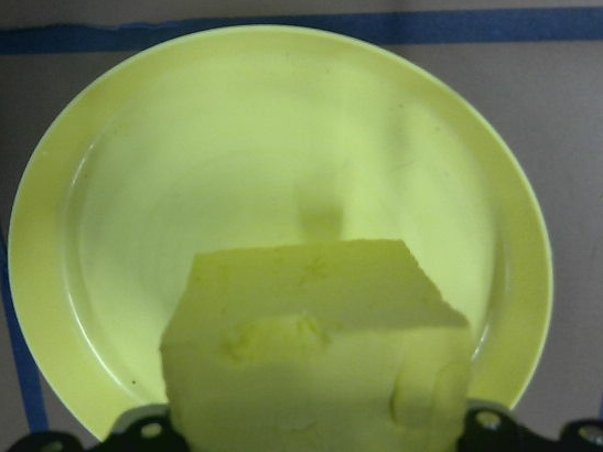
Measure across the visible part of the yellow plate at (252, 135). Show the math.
Actual size ≈ 19.8 cm
Edge pixels: (10, 243), (536, 204)
Apparent size = √((536 − 10)² + (243 − 204)²) = 527 px
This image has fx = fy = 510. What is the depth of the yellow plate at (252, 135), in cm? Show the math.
Depth = focal length × actual size ÷ apparent size = 510 × 19.8 ÷ 527 = 19.2 cm
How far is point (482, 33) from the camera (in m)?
0.177
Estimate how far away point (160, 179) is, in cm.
19.8
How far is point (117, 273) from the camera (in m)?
0.213
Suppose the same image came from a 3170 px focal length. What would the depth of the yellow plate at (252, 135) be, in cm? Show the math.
Depth = focal length × actual size ÷ apparent size = 3170 × 19.8 ÷ 527 = 119.1 cm
